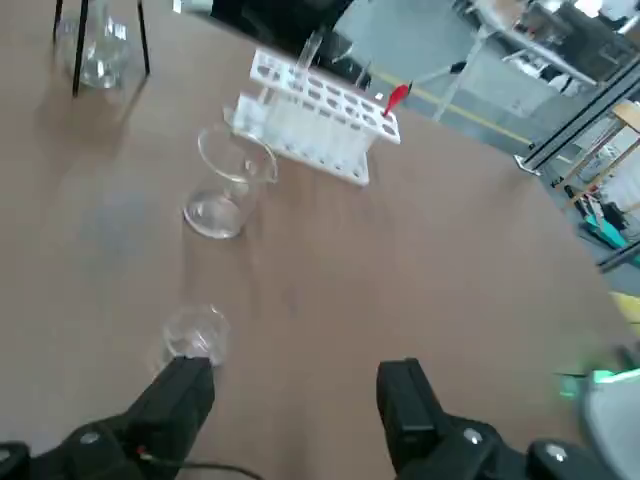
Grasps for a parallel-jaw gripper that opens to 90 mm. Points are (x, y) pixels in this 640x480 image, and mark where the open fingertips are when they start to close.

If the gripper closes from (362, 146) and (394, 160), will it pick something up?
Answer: No

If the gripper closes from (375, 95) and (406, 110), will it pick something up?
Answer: Yes

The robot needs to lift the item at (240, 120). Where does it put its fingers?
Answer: [[380, 99], [400, 105]]

